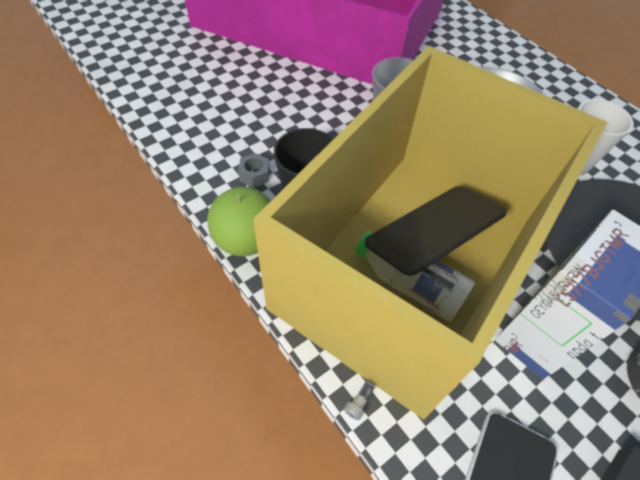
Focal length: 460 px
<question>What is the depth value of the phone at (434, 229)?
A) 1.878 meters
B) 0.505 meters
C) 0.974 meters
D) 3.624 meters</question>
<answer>B</answer>
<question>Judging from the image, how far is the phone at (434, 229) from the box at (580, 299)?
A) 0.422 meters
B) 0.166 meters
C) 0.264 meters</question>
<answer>B</answer>
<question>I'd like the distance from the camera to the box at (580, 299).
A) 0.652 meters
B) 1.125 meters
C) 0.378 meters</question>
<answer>C</answer>
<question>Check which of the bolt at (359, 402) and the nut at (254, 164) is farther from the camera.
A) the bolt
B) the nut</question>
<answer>B</answer>
